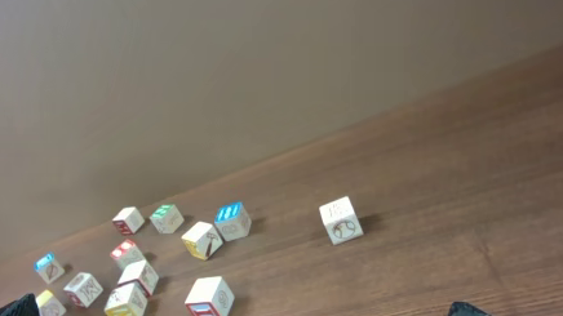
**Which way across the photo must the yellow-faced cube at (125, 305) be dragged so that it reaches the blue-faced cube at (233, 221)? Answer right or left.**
right

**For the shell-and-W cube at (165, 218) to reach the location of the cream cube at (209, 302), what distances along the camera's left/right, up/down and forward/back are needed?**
right 75 millimetres, down 48 millimetres, back 204 millimetres

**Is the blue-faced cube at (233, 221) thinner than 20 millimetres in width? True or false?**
false

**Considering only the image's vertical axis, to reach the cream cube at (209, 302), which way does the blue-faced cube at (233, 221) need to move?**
down

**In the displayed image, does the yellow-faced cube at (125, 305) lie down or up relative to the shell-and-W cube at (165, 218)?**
down

